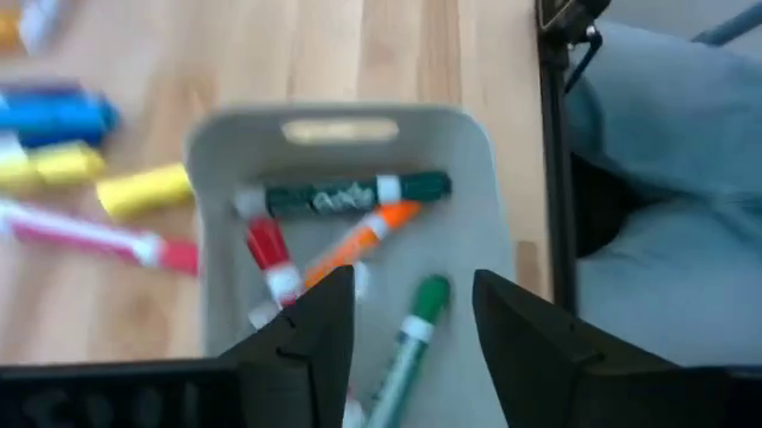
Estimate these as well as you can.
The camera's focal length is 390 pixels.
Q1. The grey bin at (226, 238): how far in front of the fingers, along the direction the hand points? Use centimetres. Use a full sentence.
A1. Measured along the approach axis, the fingertips are short of the grey bin at (226, 238) by 9.8 centimetres.

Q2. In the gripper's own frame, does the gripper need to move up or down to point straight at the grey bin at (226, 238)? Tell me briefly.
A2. It's down.

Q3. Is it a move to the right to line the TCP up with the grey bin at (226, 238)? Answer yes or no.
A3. no

